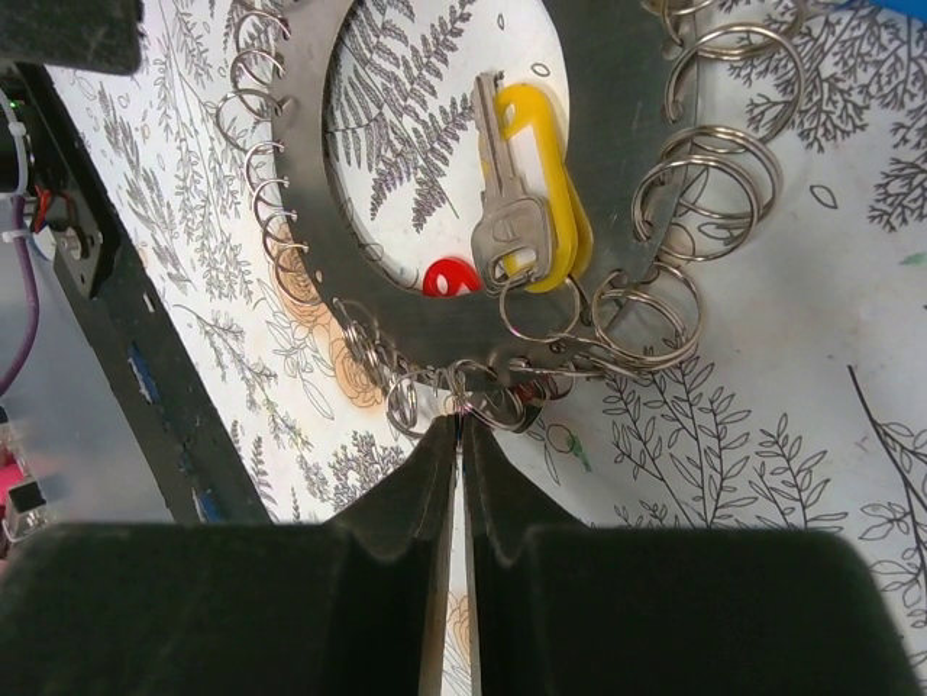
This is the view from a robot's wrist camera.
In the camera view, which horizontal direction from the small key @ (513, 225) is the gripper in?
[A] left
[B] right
[A] left
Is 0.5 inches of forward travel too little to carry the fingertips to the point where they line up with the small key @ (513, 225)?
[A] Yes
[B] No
[A] Yes
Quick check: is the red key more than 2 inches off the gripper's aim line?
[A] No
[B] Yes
[A] No
